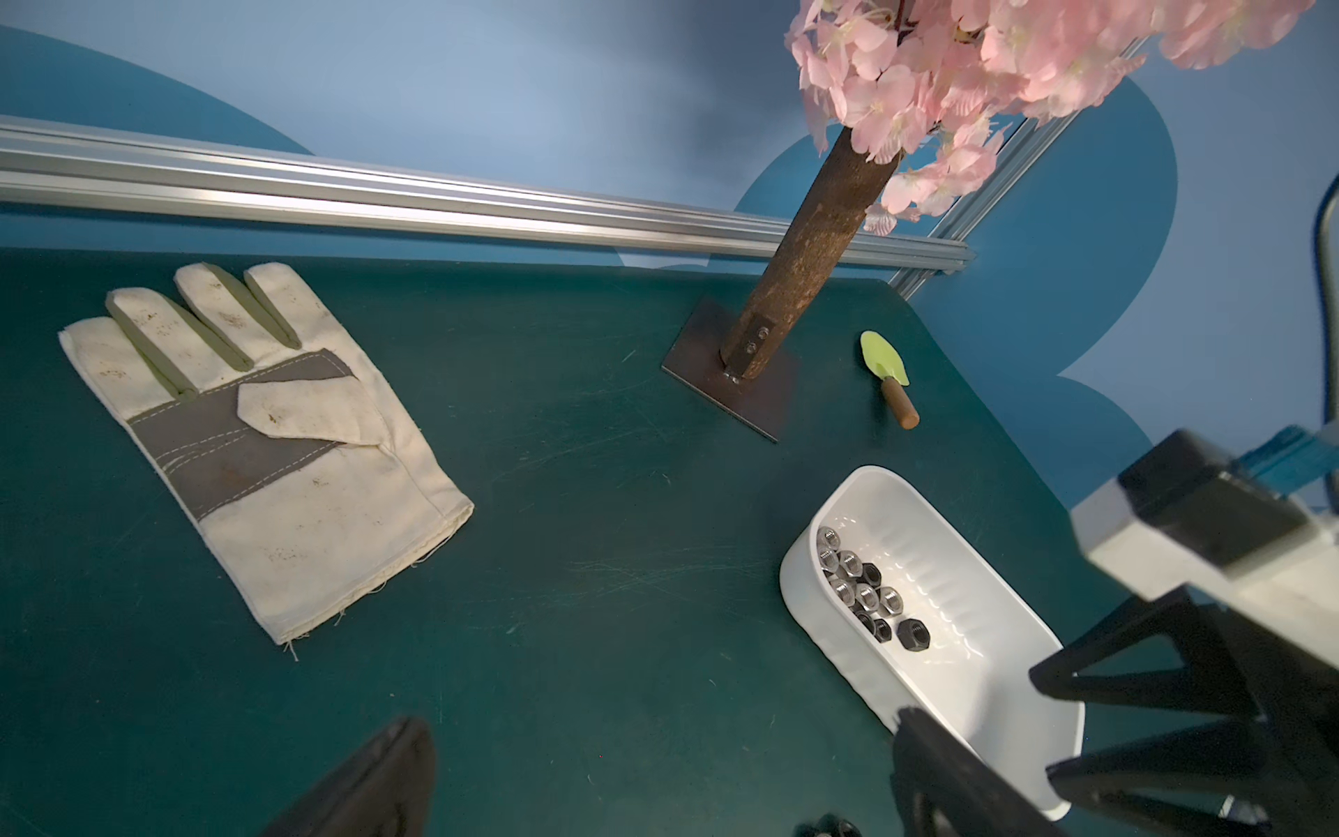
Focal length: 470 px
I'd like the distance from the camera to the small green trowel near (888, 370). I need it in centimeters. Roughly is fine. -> Its depth is about 60 centimeters.
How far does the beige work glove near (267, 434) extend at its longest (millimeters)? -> It comes to about 220 millimeters.
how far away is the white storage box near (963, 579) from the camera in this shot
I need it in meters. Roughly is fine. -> I'd estimate 0.42 meters.
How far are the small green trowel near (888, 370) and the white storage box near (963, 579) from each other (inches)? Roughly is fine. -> Around 10 inches.
